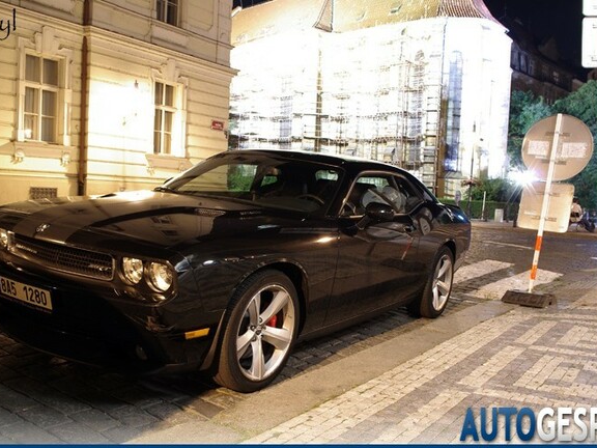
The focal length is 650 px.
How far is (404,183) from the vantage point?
6.52 meters

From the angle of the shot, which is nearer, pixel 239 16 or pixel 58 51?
pixel 58 51

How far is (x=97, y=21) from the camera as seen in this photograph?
1763cm

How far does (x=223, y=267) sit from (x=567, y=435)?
7.16ft

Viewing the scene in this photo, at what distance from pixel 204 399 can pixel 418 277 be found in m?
2.94

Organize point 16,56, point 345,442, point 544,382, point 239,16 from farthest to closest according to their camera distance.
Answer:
point 239,16, point 16,56, point 544,382, point 345,442

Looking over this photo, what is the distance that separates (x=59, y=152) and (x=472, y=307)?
13073mm

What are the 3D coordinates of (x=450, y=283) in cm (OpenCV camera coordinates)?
(168, 66, 716)

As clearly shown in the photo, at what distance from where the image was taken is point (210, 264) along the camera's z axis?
11.9ft

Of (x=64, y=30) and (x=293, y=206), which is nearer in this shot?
(x=293, y=206)

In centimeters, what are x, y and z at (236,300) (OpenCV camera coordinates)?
(-37, 45, 382)

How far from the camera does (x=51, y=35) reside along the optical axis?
661 inches

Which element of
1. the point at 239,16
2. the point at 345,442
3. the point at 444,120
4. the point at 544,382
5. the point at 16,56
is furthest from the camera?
the point at 239,16

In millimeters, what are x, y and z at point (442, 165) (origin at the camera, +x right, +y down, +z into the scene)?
(11262, -4595, 50794)

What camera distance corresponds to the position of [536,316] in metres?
7.32

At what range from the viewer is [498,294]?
8.81 m

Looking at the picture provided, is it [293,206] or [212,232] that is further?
[293,206]

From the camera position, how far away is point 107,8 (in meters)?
17.9

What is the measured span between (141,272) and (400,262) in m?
2.83

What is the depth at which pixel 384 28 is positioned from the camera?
175 ft

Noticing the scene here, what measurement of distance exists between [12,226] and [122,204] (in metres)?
0.73

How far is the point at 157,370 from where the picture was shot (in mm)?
3481

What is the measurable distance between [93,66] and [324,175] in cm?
1433
